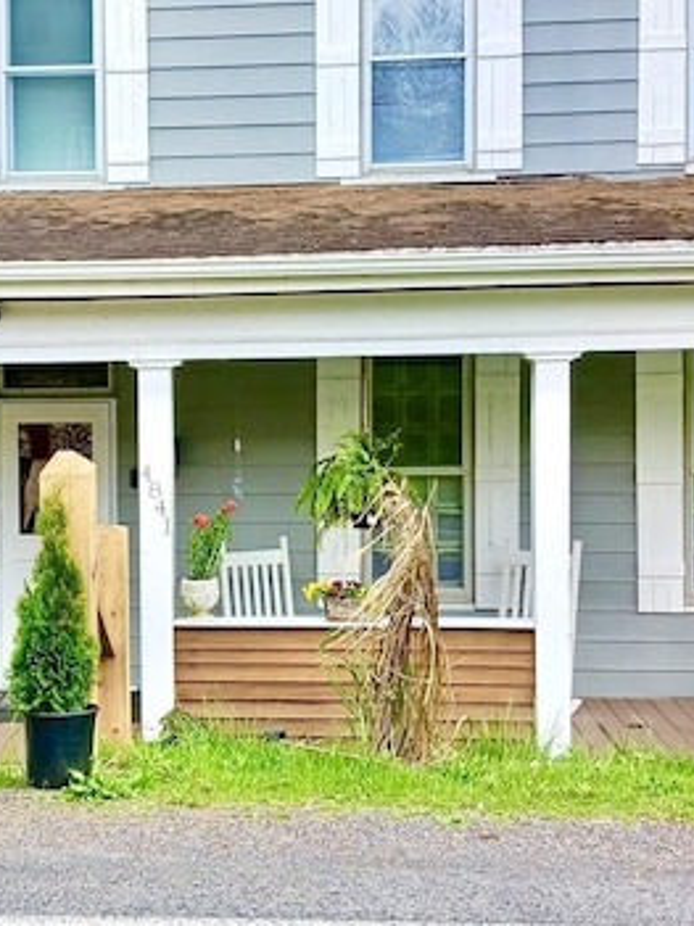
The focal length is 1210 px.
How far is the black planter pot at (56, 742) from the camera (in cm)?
491.4
